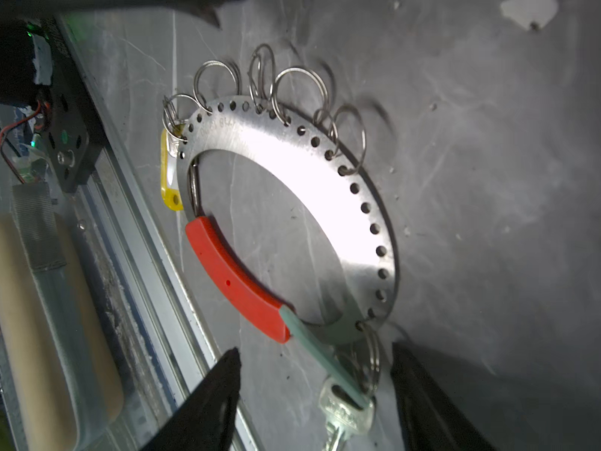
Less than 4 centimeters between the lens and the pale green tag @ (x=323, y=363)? No
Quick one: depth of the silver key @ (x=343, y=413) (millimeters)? The depth is 112 millimeters.
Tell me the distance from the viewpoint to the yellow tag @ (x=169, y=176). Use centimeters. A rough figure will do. Its depth is about 16 centimeters.
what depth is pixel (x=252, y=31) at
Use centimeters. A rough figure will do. I'd say 12 centimeters.
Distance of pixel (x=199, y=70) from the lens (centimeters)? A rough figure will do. It's 14 centimeters away.
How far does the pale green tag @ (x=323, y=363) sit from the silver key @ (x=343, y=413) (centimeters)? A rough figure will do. Straight line: 3 centimeters.
